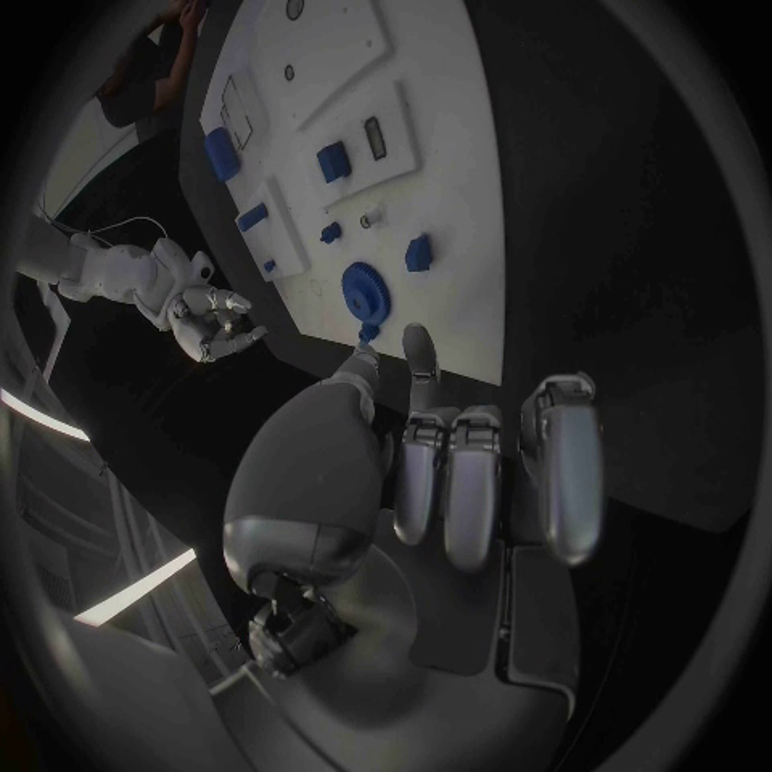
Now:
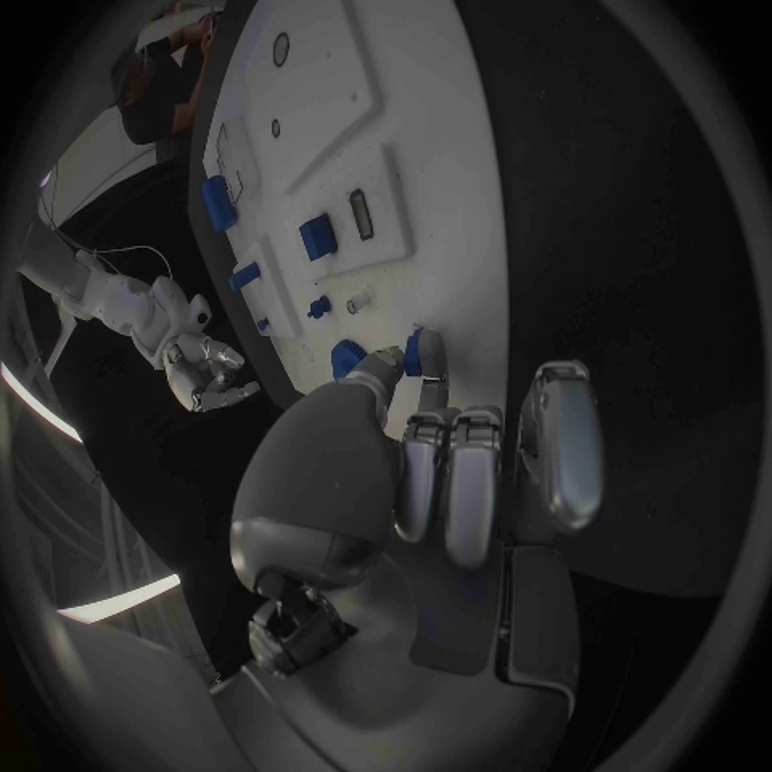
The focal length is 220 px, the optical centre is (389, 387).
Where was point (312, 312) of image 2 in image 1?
[324, 238]
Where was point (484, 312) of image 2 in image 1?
[484, 213]
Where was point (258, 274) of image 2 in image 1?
[265, 214]
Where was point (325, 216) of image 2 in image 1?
[340, 143]
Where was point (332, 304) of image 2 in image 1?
[342, 229]
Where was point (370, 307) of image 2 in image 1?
[381, 224]
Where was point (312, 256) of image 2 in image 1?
[328, 178]
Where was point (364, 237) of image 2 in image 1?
[377, 157]
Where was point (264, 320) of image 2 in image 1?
[270, 262]
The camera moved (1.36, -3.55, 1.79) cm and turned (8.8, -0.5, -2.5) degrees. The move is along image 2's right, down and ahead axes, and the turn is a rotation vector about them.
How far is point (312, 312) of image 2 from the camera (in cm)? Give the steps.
In image 1: (324, 238)
Lens distortion: too large to triangulate
Depth by eye ~ 19.2 cm
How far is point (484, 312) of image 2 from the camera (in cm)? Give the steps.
In image 1: (484, 213)
Lens distortion: too large to triangulate
Depth by eye ~ 11.1 cm
